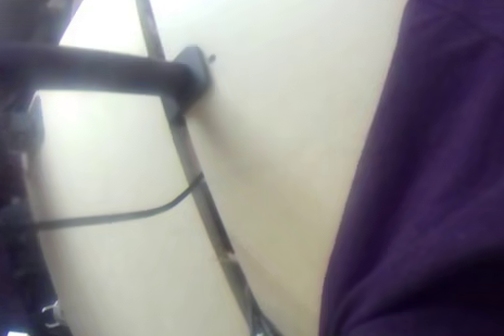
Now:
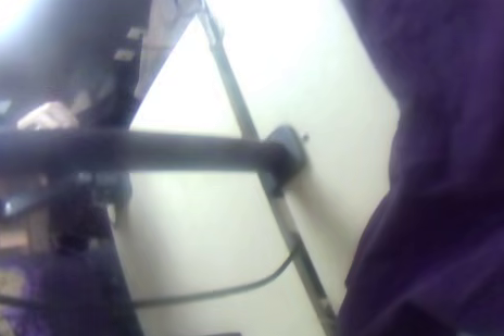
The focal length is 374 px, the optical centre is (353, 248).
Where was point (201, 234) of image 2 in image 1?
[105, 170]
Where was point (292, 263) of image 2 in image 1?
[191, 195]
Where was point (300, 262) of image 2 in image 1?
[199, 195]
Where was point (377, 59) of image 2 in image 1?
out of view
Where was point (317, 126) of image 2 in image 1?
[224, 46]
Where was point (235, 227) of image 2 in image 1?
[137, 160]
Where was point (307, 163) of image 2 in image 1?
[211, 86]
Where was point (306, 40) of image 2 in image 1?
out of view
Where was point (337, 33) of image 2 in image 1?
out of view
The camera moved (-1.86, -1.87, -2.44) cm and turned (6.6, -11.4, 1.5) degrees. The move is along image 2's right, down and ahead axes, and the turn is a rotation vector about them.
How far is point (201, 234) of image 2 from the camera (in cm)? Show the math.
In image 1: (105, 170)
Lens distortion: too large to triangulate
Estimated depth ≈ 39.4 cm
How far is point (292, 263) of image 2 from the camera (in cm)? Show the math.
In image 1: (191, 195)
Lens distortion: too large to triangulate
Estimated depth ≈ 31.5 cm
